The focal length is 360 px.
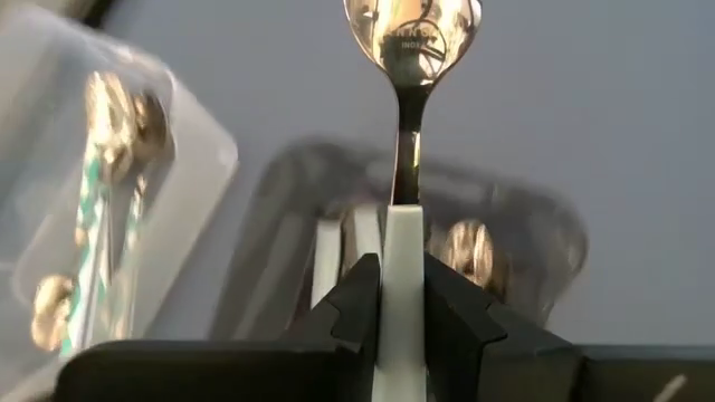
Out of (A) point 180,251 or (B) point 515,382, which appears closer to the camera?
(B) point 515,382

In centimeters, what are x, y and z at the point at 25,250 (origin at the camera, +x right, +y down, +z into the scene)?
(-25.4, 3.5, 27.1)

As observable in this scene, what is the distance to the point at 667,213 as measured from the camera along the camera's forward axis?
0.205 m

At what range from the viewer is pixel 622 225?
0.681 feet

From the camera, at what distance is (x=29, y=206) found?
0.915 ft

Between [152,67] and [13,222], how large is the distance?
0.161 metres

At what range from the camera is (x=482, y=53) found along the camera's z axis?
9.62 inches

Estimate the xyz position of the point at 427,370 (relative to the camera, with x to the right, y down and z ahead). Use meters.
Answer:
(0.016, 0.040, 0.087)

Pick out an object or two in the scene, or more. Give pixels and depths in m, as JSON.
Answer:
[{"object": "shiny silver spoon", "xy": [408, 45], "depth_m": 0.100}]

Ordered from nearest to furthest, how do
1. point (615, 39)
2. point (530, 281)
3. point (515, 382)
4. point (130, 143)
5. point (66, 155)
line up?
point (515, 382)
point (530, 281)
point (615, 39)
point (130, 143)
point (66, 155)

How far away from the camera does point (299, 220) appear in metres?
0.240

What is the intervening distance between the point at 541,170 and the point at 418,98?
153mm

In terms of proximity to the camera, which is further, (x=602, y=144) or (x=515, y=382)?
(x=602, y=144)

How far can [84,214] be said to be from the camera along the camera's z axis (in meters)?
0.261

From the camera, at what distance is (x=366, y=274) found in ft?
0.290

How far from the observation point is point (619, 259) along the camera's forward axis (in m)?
0.204

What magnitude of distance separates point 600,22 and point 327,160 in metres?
0.201

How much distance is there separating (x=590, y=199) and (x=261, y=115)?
22.2cm
